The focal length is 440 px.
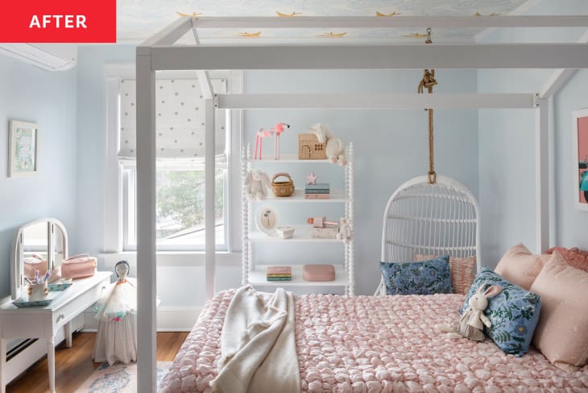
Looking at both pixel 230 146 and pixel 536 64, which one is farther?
pixel 230 146

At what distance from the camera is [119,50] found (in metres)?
3.67

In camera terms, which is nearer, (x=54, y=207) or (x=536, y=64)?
(x=536, y=64)

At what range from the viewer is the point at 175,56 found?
1314 millimetres

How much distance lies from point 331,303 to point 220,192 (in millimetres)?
1727

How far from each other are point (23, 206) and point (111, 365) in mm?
1262

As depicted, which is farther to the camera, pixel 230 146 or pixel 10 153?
pixel 230 146

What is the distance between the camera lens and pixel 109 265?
3.70 m

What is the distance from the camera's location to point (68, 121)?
11.7 feet

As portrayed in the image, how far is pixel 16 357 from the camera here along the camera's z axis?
2848mm

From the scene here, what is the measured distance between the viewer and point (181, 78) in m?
3.64

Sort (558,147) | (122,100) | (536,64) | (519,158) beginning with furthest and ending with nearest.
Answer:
1. (122,100)
2. (519,158)
3. (558,147)
4. (536,64)

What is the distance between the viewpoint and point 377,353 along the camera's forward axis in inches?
69.4

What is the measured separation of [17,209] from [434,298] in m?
2.77

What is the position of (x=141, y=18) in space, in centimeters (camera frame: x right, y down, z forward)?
(-107, -124, 305)

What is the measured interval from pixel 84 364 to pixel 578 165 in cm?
340

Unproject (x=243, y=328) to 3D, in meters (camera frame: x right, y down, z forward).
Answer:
(-0.23, 0.60, 1.97)

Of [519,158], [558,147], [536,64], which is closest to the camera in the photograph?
[536,64]

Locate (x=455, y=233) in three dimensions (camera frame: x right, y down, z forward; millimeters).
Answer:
(1345, 309, 3641)

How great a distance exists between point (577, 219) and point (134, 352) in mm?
2957

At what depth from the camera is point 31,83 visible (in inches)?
122

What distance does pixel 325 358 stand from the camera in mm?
1702

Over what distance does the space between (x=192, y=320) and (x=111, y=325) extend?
2.52ft
